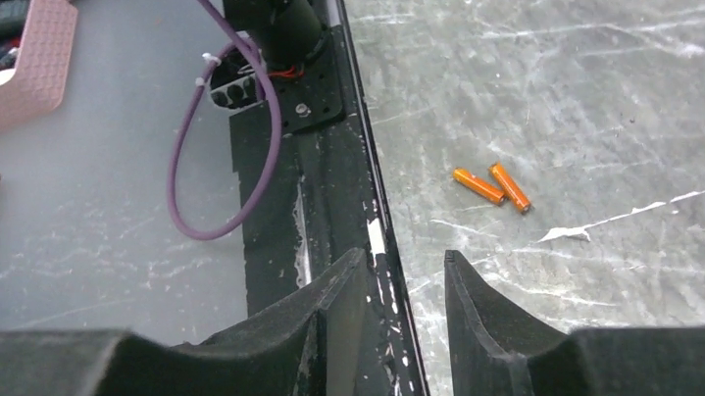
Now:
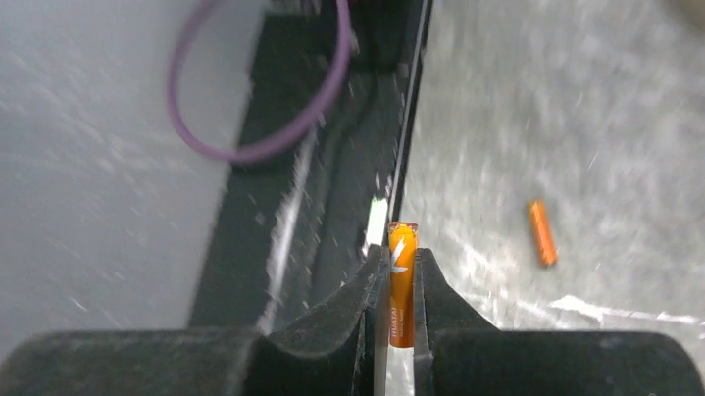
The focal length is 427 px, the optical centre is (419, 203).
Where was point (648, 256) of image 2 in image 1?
[603, 168]
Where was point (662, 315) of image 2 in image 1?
[634, 210]
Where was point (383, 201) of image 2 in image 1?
[376, 220]
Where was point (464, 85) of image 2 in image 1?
[404, 105]
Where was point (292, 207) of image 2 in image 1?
[305, 254]
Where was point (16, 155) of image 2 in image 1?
[75, 308]
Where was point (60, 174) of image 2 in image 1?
[113, 308]
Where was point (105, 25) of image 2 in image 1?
[112, 182]
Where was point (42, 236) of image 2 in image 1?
hidden
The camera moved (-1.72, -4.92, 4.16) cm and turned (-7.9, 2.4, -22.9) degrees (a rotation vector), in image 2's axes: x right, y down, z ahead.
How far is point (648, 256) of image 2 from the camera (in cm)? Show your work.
Match in image 1: (603, 168)
Lens distortion: small
Corrected for the turn = (603, 168) rotated by (7.9, -2.4, 22.9) degrees = (595, 181)
Parallax in y = 181 − 256 = -75 px
Pixels from centre = 181 − 203 = -22 px
Depth = (focal length × move down − pixels from centre × move ahead) / parallax = (427 × (-4.92) − (-22) × 4.16) / (-75) = (-2100.84 − (-91.52)) / (-75) = -2009.32 / (-75) = 26.8 cm
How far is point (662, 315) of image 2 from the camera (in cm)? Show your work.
Match in image 1: (634, 210)
Lens distortion: small
Corrected for the turn = (634, 210) rotated by (7.9, -2.4, 22.9) degrees = (604, 231)
Parallax in y = 231 − 315 = -84 px
Pixels from centre = 231 − 203 = 28 px
Depth = (focal length × move down − pixels from centre × move ahead) / parallax = (427 × (-4.92) − 28 × 4.16) / (-84) = (-2100.84 − 116.48) / (-84) = -2217.32 / (-84) = 26.4 cm
